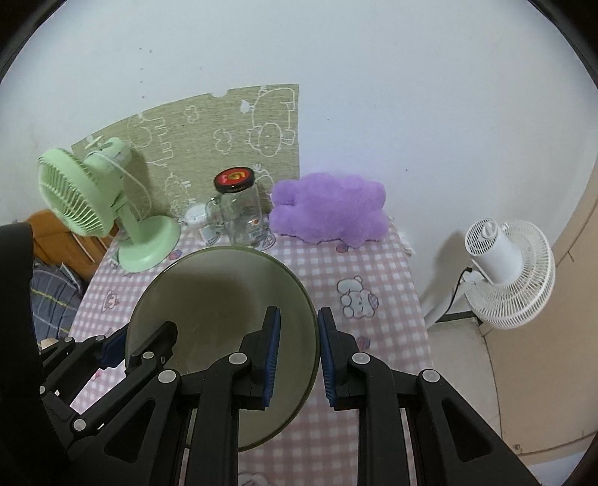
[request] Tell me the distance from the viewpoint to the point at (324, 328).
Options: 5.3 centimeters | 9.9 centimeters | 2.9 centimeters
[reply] 9.9 centimeters
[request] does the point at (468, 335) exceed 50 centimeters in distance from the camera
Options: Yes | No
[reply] Yes
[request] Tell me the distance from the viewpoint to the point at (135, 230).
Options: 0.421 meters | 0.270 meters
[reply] 0.421 meters
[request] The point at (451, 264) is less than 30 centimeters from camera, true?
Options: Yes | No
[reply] No
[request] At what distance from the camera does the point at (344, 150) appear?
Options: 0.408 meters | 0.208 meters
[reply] 0.408 meters
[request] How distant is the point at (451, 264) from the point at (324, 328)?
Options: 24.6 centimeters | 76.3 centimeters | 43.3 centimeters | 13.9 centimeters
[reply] 76.3 centimeters
